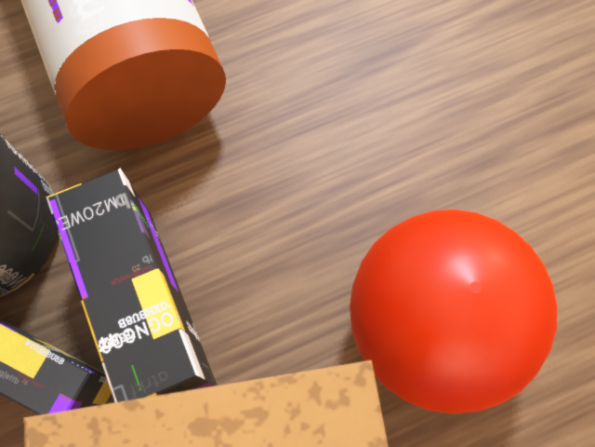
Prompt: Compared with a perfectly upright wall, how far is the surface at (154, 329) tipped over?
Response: 90°

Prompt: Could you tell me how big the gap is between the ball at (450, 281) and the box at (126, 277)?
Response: 6 centimetres

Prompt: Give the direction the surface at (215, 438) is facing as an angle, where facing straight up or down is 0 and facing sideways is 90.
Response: 0°

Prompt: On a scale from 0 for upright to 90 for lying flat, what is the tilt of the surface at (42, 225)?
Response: 0°

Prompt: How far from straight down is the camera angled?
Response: 18°

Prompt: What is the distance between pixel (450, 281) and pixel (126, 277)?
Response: 11 centimetres

